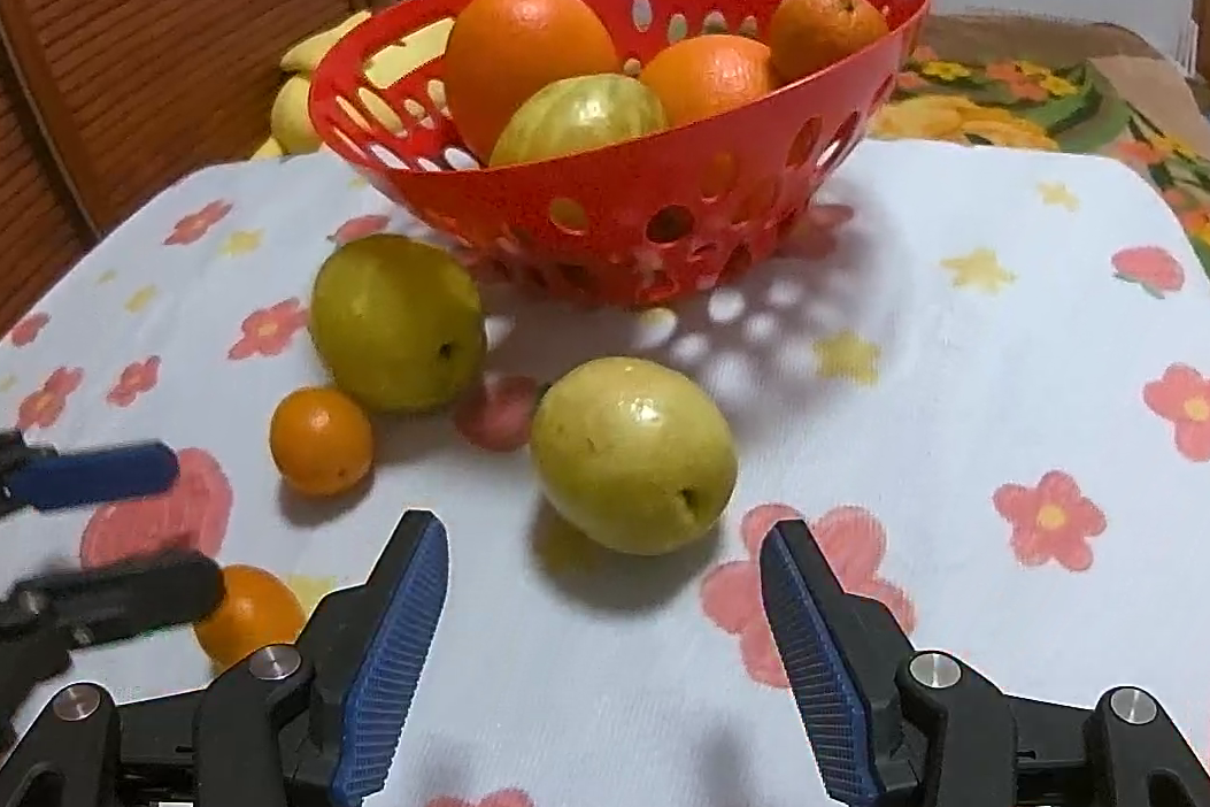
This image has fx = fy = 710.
Q1. Someone wants to drag the white flowered cloth at (1023, 387) to the smaller green fruit at (631, 452). Do they drag it right or left in the picture?
A1. left

Q2. Would moving the large green fruit at (394, 324) left or right bring it to the horizontal centre of the image?
A2. right

Q3. On the screen, which way vertically is the smaller green fruit at (631, 452) from the red basket at (770, 156)? Up or down?
A3. down

Q4. Can you confirm whether the smaller green fruit at (631, 452) is wider than 3 centimetres? True or false?
A4. true

Q5. Vertically in the image, from the red basket at (770, 156) to the white flowered cloth at (1023, 387): up or down?
A5. down

Q6. If the large green fruit at (394, 324) is your reference, is the red basket at (770, 156) up or down in this image?
A6. up

Q7. To put the white flowered cloth at (1023, 387) where the red basket at (770, 156) is, should it go right or left in the photo?
A7. left

